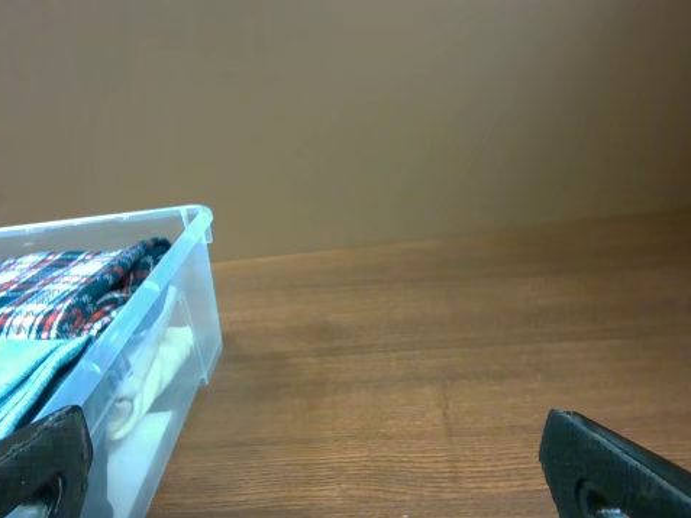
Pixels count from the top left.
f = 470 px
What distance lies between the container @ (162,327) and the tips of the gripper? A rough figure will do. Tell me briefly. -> The container sits 24 centimeters from the gripper's fingertips.
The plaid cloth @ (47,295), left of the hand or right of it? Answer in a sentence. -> Horizontally, the plaid cloth is offset from the gripper to the left.
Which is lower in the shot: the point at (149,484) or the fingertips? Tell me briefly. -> In the shot, the point at (149,484) appears lower than the fingertips.
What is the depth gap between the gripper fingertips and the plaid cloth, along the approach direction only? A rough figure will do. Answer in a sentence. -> The approach-axis offset between the TCP and the plaid cloth is 21 centimeters.
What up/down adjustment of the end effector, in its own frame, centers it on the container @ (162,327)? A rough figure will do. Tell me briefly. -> Go 10 centimeters down.
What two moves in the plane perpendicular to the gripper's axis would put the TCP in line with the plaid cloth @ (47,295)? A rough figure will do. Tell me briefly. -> Move 19 centimeters to the left and 8 centimeters down.
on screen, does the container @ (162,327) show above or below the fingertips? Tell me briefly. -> In the photo, the container @ (162,327) is above the fingertips.
